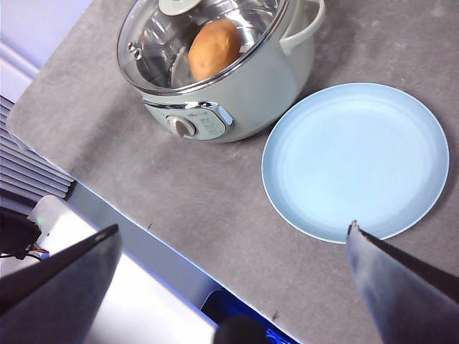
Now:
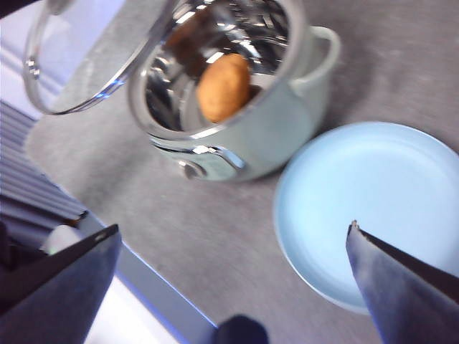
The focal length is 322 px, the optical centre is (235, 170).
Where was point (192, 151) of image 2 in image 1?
[183, 107]
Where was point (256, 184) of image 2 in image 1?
[244, 146]
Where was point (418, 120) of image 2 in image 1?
[394, 82]
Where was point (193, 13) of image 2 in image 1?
out of view
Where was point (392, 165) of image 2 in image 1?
[371, 122]
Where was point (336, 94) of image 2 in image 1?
[319, 62]
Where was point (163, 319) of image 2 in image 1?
[154, 275]
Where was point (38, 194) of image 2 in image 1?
[17, 180]
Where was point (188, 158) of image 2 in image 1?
[180, 113]
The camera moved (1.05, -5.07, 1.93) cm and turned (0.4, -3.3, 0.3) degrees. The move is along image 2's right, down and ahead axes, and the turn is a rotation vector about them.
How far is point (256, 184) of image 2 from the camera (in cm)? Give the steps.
Same point in image 1: (244, 146)
Lens distortion: small
With the camera's turn undone = (244, 146) rotated by (-0.4, 3.3, -0.3) degrees = (262, 148)
Shift in y = 148 - 184 = -36 px
Pixels from centre = 148 - 170 = -22 px
Depth = (focal length * move down - pixels from centre * move ahead) / shift = (322 * (-5.07) - (-22) * 1.93) / (-36) = (-1632.54 - (-42.46)) / (-36) = -1590.08 / (-36) = 44.2 cm
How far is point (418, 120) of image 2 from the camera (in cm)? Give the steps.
Same point in image 1: (394, 82)
Lens distortion: small
With the camera's turn undone = (394, 82) rotated by (-0.4, 3.3, -0.3) degrees = (417, 81)
Shift in y = 81 - 120 = -39 px
Pixels from centre = 81 - 170 = -89 px
Depth = (focal length * move down - pixels from centre * move ahead) / shift = (322 * (-5.07) - (-89) * 1.93) / (-39) = (-1632.54 - (-171.77)) / (-39) = -1460.77 / (-39) = 37.5 cm
